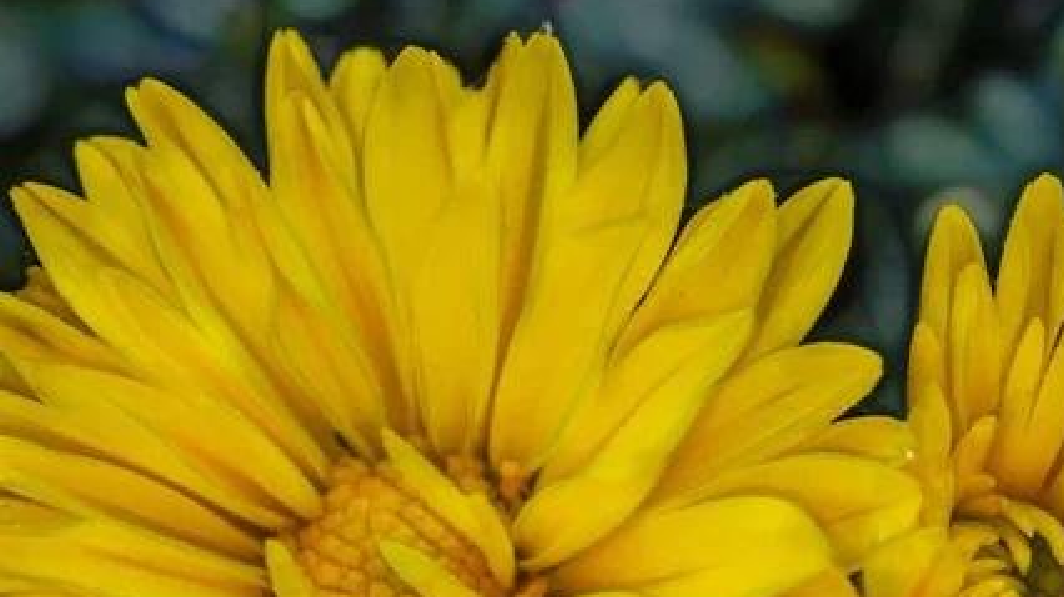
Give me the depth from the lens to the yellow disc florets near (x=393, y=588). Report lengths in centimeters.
14.8 centimeters.
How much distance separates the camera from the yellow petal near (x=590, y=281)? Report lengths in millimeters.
146 millimeters.
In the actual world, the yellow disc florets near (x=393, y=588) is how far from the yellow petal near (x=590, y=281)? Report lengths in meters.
0.021 meters.
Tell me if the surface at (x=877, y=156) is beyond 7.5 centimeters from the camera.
Yes.
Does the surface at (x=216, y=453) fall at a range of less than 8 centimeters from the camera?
No.
